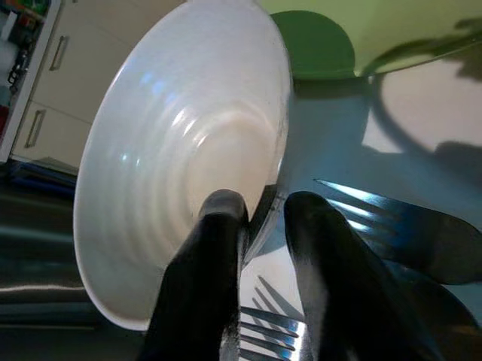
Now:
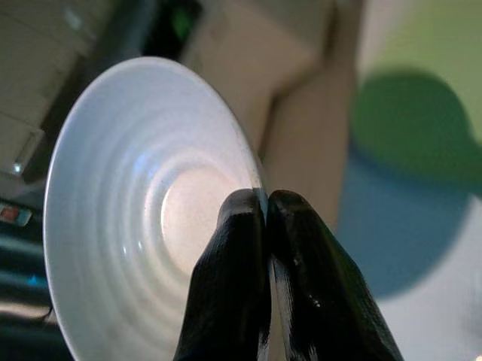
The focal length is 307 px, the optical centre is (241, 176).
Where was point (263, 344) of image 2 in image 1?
on the gripper
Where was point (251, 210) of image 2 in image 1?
on the gripper
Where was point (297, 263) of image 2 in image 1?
on the gripper
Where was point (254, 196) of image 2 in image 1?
on the gripper
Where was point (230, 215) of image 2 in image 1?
on the gripper
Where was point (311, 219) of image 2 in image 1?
on the gripper
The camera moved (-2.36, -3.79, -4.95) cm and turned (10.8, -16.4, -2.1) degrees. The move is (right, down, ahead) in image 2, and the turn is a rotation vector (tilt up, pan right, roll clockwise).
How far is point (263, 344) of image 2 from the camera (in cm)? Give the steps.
Same point in image 1: it moves with the camera, so can't triangulate
Estimated depth ≈ 6.9 cm
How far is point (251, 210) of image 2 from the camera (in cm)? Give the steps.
Same point in image 1: it moves with the camera, so can't triangulate
Estimated depth ≈ 8.0 cm
